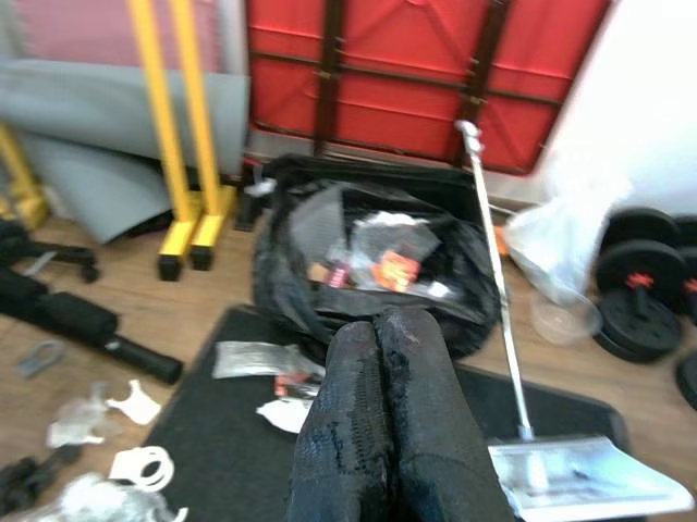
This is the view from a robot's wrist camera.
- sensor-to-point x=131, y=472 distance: 29.5 inches
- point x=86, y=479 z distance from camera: 28.6 inches
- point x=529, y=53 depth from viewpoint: 40.1 inches
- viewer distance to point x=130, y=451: 30.9 inches
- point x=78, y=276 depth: 41.7 inches
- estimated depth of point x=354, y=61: 42.5 inches
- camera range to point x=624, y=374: 39.5 inches
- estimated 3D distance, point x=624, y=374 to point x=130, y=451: 41.5 inches
